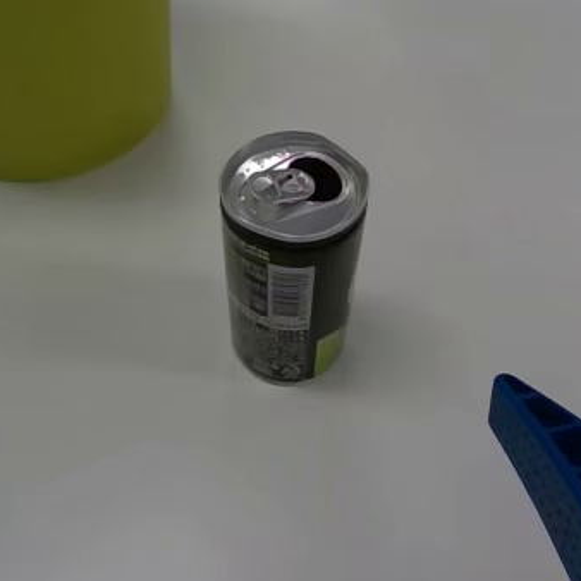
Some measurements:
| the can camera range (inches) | 9.0 |
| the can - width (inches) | 1.9 |
